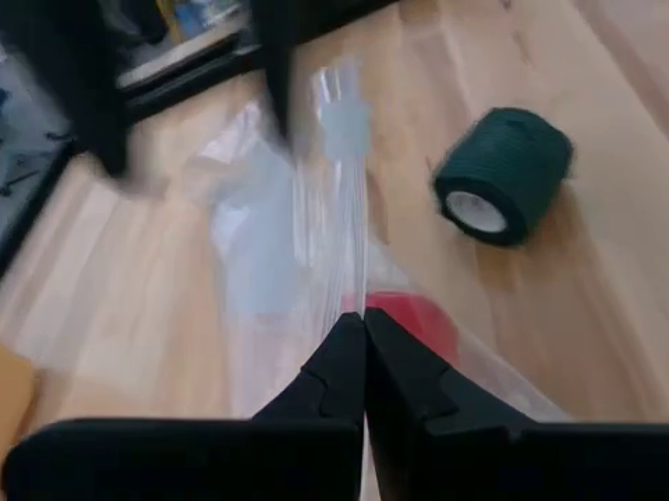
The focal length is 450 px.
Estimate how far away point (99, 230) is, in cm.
46.8
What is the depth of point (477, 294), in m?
0.23
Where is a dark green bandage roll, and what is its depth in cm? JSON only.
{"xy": [501, 176], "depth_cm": 21.0}
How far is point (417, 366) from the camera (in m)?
0.07
